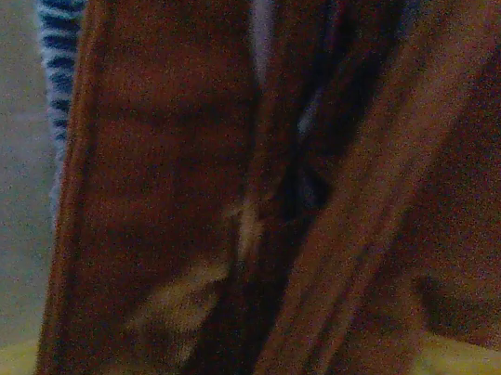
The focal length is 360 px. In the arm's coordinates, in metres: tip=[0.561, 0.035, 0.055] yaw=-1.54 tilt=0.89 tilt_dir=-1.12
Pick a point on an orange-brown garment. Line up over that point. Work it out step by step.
Orange-brown garment: pixel (174, 164)
Spot straight below the gripper: (228, 343)
Offset right in the picture ≈ -0.016 m
Offset up in the picture ≈ 0.047 m
Picture right, in the arm's axes = (cos(yaw), sin(yaw)) = (cos(-1.54), sin(-1.54)) = (0.031, -1.000)
Picture up, in the arm's axes = (-sin(yaw), cos(yaw)) = (1.000, 0.031)
Move = offset right · picture right + offset up · picture up = -0.016 · (0.031, -1.000) + 0.047 · (1.000, 0.031) = (0.047, 0.017) m
Goal = tip + move = (0.561, 0.035) + (0.047, 0.017) = (0.608, 0.052) m
Length of the move = √(0.047² + 0.017²) = 0.050 m
Lined up already (within 0.02 m)? 0.050 ≥ 0.02, so no
